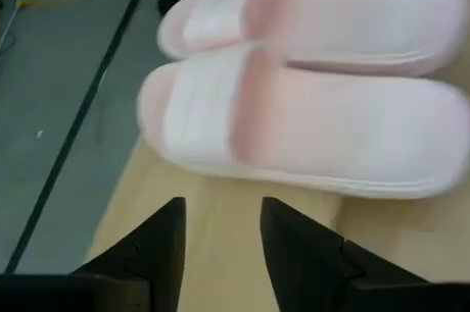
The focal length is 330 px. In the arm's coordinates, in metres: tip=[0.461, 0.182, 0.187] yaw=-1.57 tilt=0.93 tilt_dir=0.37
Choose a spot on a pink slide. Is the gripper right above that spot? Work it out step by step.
Pink slide: at (369, 137)
Spot straight below the gripper: (291, 267)
Error right in the image ≈ 0.060 m
Error up in the image ≈ 0.075 m
Image right, in the arm's axes = (cos(yaw), sin(yaw)) = (cos(-1.57), sin(-1.57)) = (0.001, -1.000)
Image up, in the arm's axes = (-sin(yaw), cos(yaw)) = (1.000, 0.001)
Move = error right × image right + error up × image up = 0.060 × (0.001, -1.000) + 0.075 × (1.000, 0.001) = (0.075, -0.060) m
Goal = tip + move = (0.461, 0.182) + (0.075, -0.060) = (0.536, 0.122) m
Distance to move = √(0.075² + (-0.060)²) = 0.096 m
Lined up (within 0.02 m)? 0.096 ≥ 0.02, so no
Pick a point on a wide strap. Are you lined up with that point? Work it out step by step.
Wide strap: at (203, 101)
Spot straight below the gripper: (291, 267)
Error right in the image ≈ -0.041 m
Error up in the image ≈ 0.116 m
Image right, in the arm's axes = (cos(yaw), sin(yaw)) = (cos(-1.57), sin(-1.57)) = (0.001, -1.000)
Image up, in the arm's axes = (-sin(yaw), cos(yaw)) = (1.000, 0.001)
Move = error right × image right + error up × image up = -0.041 × (0.001, -1.000) + 0.116 × (1.000, 0.001) = (0.116, 0.041) m
Goal = tip + move = (0.461, 0.182) + (0.116, 0.041) = (0.577, 0.223) m
Distance to move = √(0.116² + 0.041²) = 0.123 m
Lined up (within 0.02 m)? 0.123 ≥ 0.02, so no
